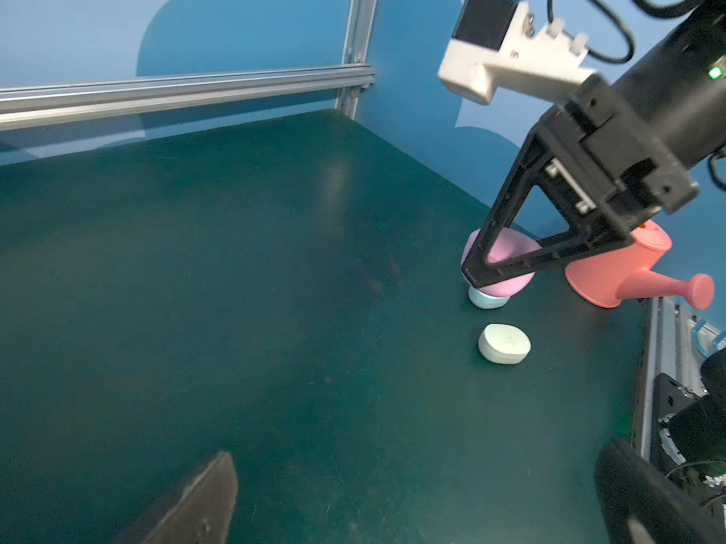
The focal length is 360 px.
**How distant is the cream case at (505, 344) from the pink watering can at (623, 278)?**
It's about 23.1 centimeters.

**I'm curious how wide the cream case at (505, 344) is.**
It measures about 4.4 centimeters.

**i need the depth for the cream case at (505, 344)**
The cream case at (505, 344) sits about 40.0 centimeters away.

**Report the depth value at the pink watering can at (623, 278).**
Close to 50.5 centimeters.

